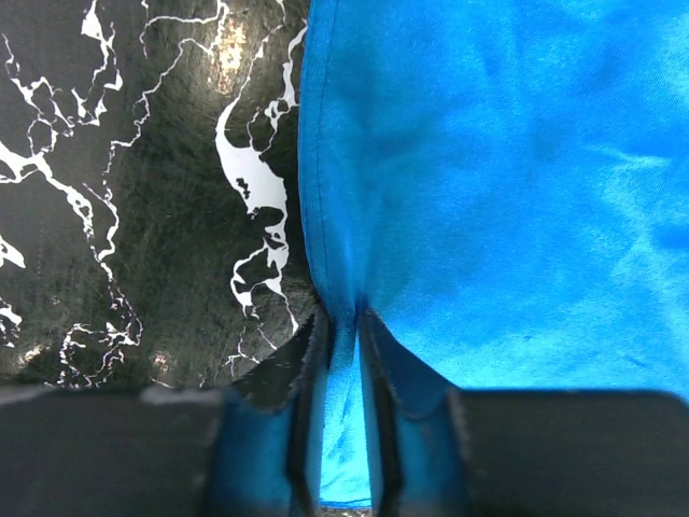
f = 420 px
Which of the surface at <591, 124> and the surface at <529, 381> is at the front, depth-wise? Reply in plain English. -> It's the surface at <591, 124>.
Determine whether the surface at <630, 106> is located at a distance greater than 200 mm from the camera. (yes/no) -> No.
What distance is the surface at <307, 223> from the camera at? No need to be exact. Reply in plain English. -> 132 mm, roughly.
